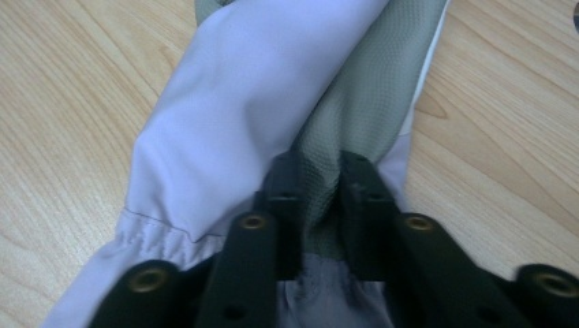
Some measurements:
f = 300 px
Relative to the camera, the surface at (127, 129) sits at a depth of 130 millimetres.
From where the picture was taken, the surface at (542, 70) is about 141 millimetres away.
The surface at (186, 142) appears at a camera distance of 87 millimetres.
